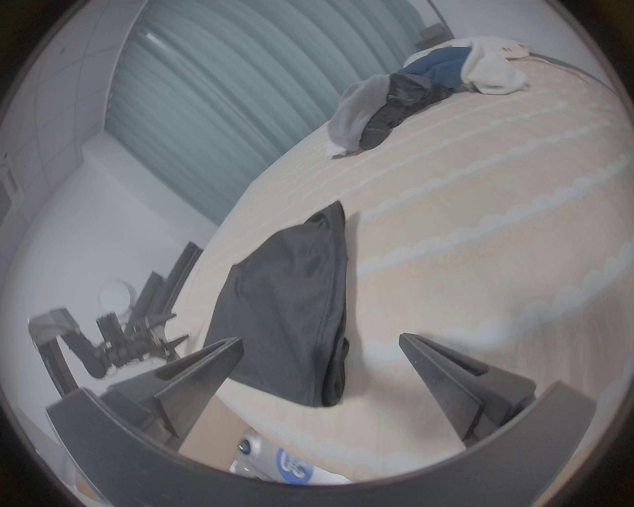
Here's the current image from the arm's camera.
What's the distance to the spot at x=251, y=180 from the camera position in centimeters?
179
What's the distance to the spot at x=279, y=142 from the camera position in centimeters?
142
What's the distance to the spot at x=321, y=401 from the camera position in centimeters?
10
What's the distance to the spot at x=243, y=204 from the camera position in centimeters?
98
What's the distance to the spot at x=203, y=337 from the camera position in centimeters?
31
